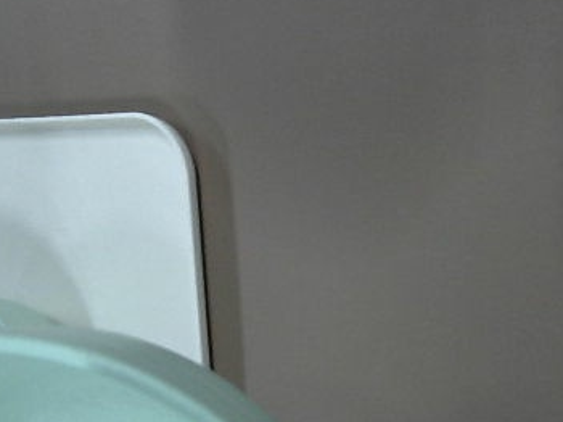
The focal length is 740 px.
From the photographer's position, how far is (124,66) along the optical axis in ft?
1.34

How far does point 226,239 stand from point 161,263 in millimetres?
47

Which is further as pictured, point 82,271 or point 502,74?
point 82,271

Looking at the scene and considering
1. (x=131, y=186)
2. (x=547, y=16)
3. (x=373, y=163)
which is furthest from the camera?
(x=131, y=186)

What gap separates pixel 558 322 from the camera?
30.4 cm

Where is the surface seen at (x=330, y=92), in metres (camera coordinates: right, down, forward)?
(0.023, -0.054, 0.345)

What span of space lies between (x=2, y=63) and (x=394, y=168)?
10.40 inches

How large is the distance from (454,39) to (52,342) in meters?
0.21

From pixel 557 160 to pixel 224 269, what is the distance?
0.18 m

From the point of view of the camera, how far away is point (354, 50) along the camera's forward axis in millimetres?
336

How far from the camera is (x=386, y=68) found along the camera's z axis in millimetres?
329

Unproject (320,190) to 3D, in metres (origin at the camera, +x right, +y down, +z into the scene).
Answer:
(0.019, -0.010, 0.355)

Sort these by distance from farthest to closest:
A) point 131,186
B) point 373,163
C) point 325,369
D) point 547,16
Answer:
1. point 131,186
2. point 325,369
3. point 373,163
4. point 547,16

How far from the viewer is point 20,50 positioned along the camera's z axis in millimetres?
451

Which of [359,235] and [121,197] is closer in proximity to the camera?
[359,235]

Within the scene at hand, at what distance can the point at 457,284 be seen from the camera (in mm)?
325

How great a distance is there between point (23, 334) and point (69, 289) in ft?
0.94

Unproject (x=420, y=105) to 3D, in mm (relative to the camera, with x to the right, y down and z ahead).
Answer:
(60, -46, 323)

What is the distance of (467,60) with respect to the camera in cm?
31.0

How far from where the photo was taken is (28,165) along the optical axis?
46.1 centimetres

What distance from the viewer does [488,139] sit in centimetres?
31.0

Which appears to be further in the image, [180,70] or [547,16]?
[180,70]

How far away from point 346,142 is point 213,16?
0.10 metres
